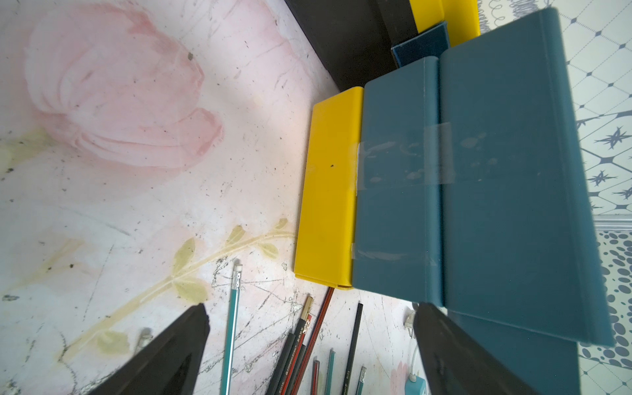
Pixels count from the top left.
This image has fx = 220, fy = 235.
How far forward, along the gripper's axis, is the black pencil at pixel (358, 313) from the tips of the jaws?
It's 17.4 cm.
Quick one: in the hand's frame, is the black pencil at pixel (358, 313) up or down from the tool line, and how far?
You'd move 23.7 cm down.
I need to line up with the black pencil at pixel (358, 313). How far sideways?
7.7 cm right.
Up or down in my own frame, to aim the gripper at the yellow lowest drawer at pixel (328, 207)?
Move the gripper down.
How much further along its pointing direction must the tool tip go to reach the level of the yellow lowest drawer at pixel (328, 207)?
Around 13.9 cm to go.
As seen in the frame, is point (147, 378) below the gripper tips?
Yes.
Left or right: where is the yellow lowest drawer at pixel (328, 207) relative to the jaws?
From what I can see, right.
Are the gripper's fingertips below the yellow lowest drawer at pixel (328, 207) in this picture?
Yes.
